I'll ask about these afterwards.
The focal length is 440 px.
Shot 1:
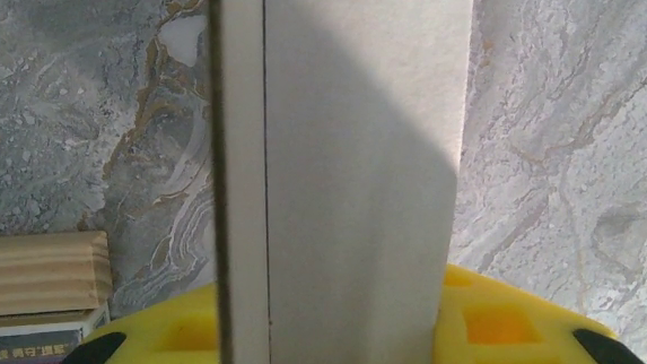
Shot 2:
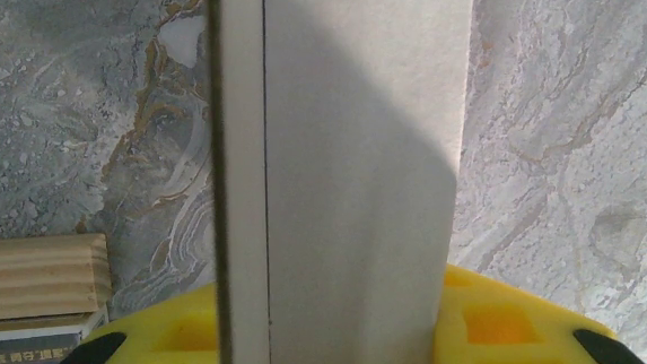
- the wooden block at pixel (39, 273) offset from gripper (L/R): left: 121 millimetres
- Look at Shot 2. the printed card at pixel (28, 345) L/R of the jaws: left
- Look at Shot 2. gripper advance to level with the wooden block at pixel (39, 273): 61 millimetres
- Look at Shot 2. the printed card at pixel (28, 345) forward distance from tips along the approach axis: 48 millimetres
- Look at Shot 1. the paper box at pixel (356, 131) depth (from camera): 58 millimetres
